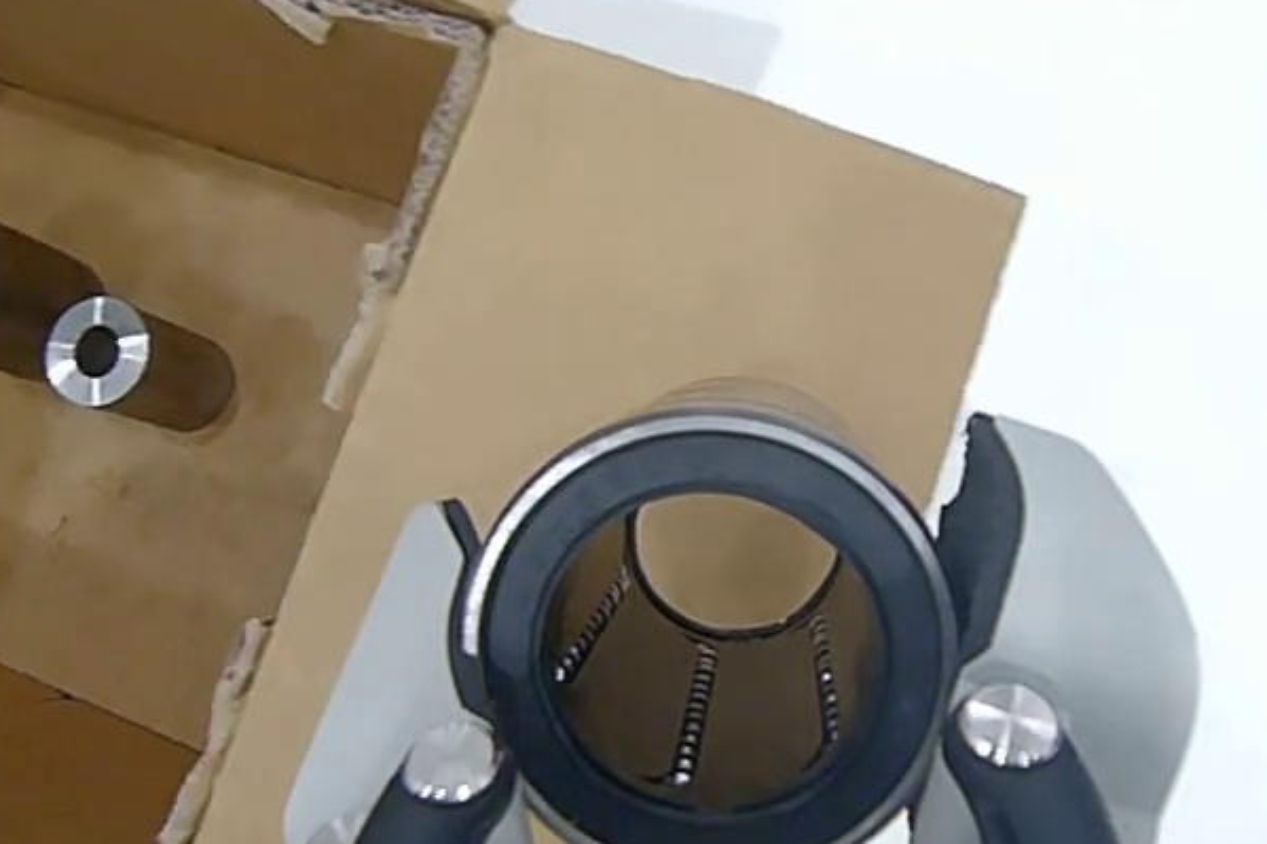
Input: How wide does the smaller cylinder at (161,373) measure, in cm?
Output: Around 3.5 cm across.
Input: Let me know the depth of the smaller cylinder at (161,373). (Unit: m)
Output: I'd estimate 0.342 m.
